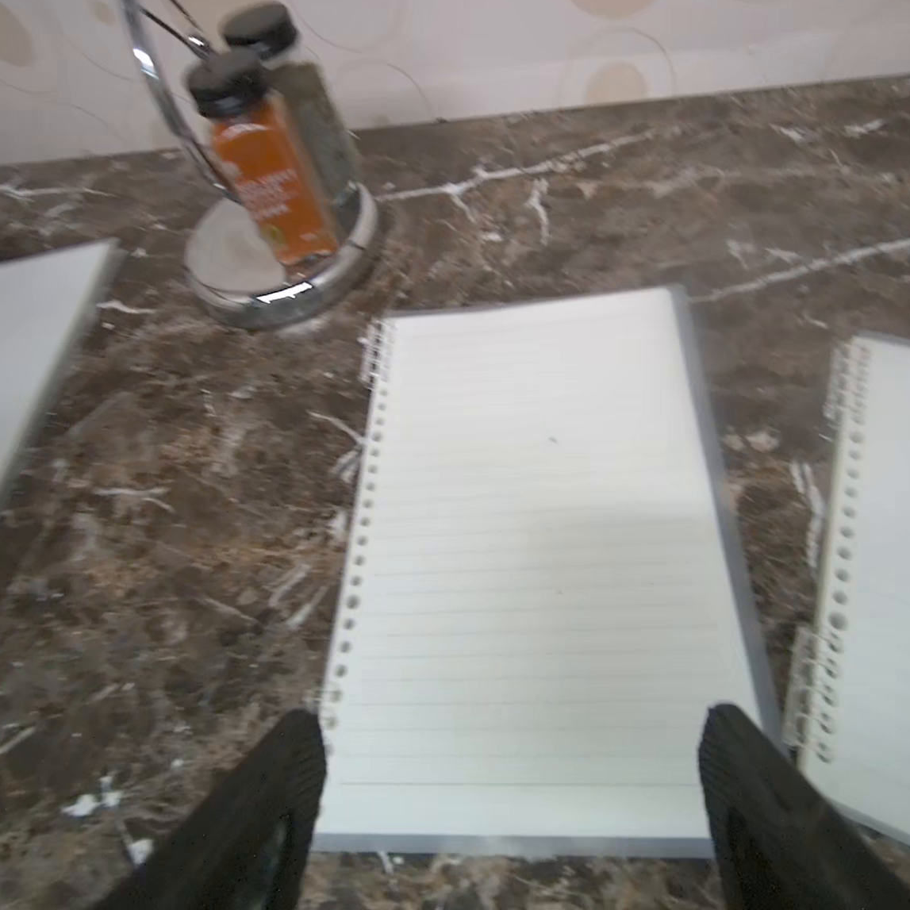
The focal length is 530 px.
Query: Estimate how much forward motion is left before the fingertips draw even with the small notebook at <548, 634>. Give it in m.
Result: 0.110 metres
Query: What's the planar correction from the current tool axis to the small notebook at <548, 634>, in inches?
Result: right 0.6 inches; down 3.6 inches
